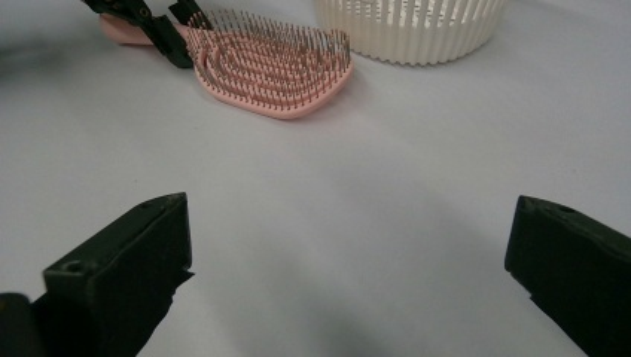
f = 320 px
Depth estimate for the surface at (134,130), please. I'd estimate 224 millimetres.
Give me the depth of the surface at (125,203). It's 188 millimetres away.
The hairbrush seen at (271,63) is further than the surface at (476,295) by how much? 90 millimetres.
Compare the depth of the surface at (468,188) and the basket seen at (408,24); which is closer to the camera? The nearer one is the surface at (468,188).
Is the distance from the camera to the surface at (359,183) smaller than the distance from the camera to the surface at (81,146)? Yep
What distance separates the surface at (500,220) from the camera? Around 157 millimetres.
